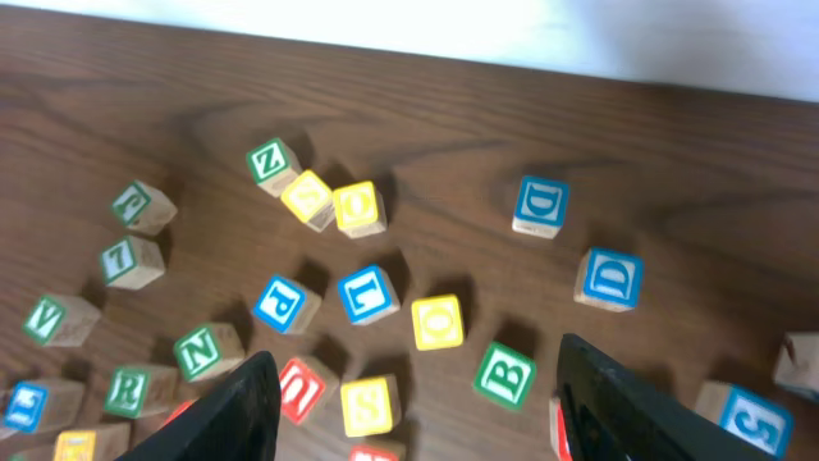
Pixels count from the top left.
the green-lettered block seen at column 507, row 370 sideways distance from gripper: 6.0 cm right.
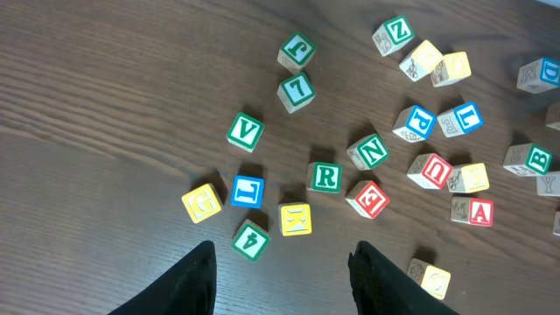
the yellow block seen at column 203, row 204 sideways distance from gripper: 7.7 cm left.
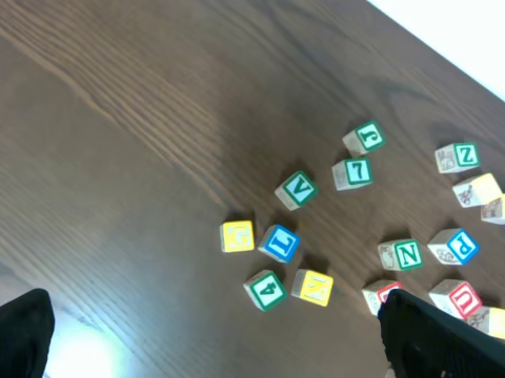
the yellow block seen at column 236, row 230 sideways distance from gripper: 2.3 cm right.
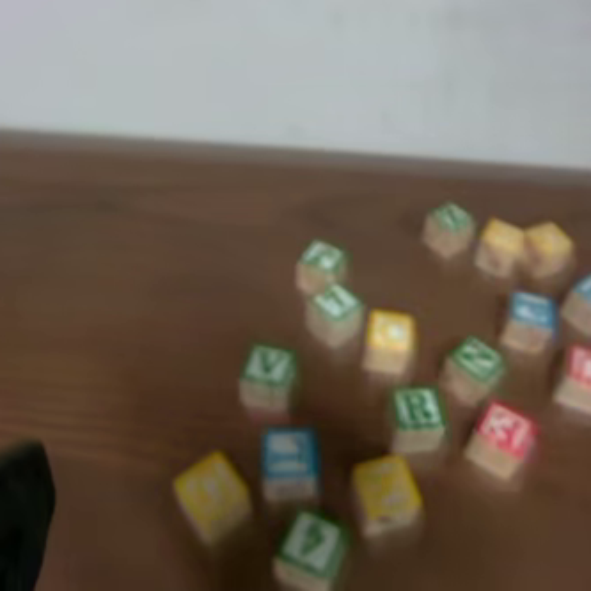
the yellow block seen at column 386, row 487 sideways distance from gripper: 3.2 cm right.
